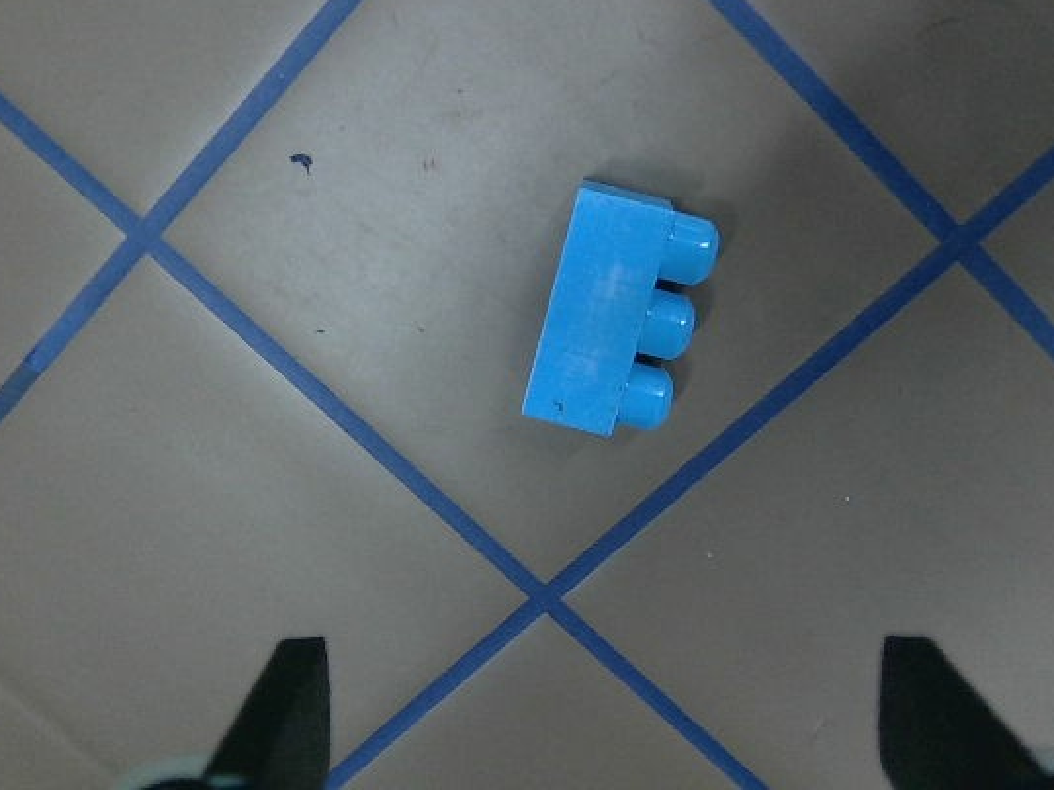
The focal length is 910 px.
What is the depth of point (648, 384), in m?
0.361
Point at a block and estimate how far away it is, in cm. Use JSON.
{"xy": [616, 319], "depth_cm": 35.0}
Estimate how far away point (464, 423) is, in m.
0.399
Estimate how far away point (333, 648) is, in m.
0.436
